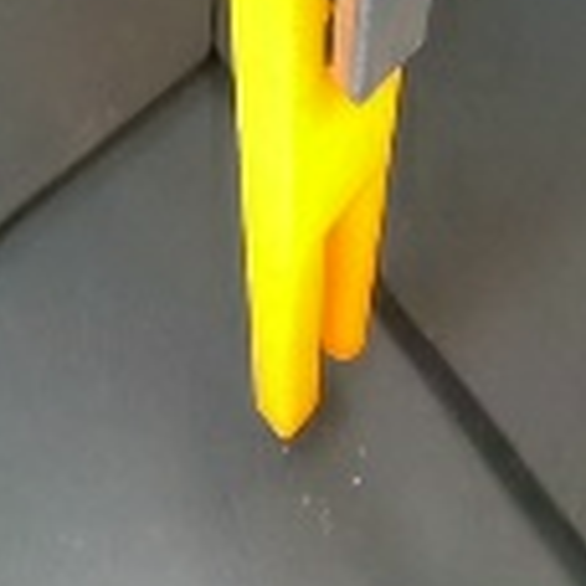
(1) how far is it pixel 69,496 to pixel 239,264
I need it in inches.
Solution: About 3.3 inches
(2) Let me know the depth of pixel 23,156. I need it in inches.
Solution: About 11.3 inches
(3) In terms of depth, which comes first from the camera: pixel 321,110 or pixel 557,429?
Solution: Pixel 321,110
